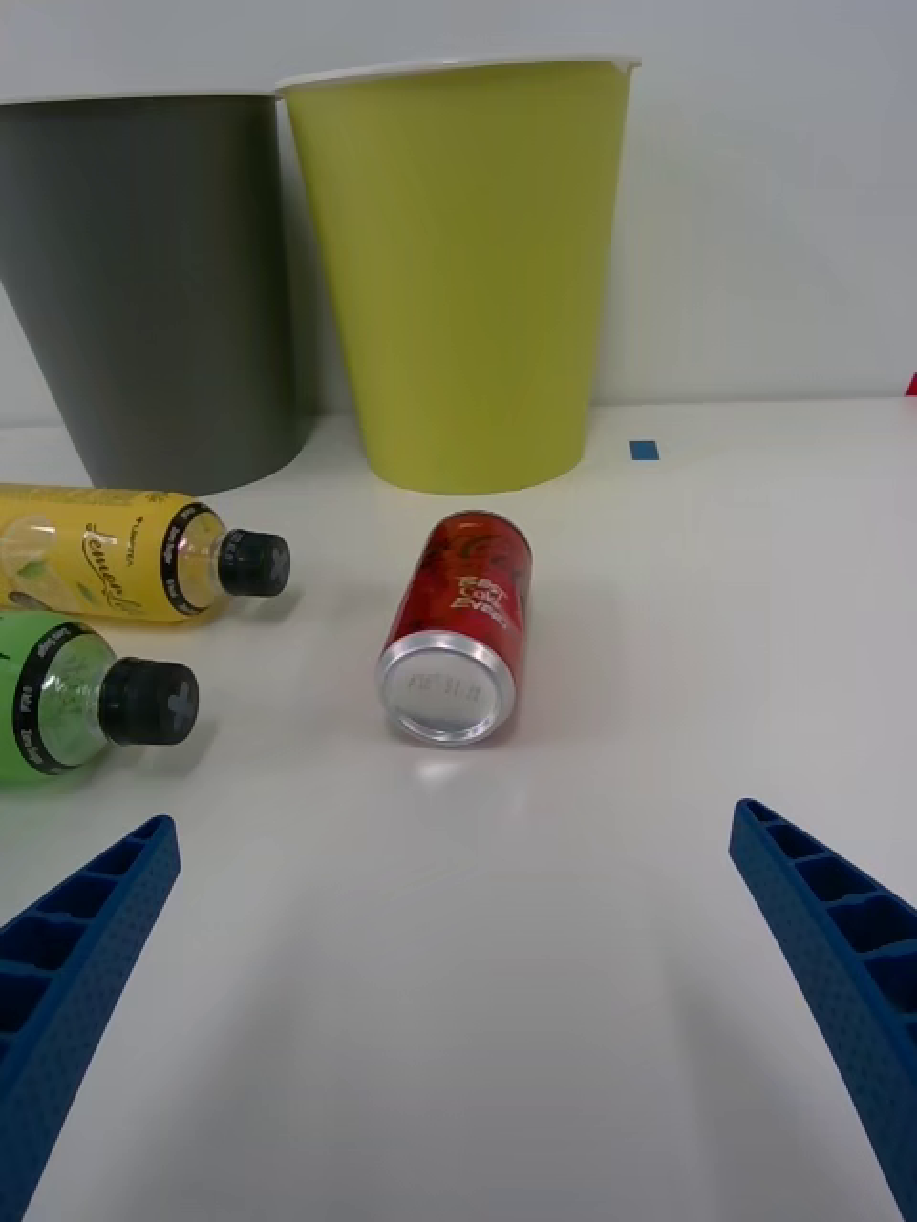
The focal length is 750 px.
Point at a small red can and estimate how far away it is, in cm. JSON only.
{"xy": [455, 625], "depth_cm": 26.7}
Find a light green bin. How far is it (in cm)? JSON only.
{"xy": [465, 260], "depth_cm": 40.2}
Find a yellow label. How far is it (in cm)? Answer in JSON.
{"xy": [119, 556], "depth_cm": 34.0}
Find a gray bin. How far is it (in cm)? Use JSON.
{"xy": [155, 275], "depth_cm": 42.6}
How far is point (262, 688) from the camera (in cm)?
32.9
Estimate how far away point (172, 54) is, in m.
0.499
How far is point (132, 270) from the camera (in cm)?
41.9
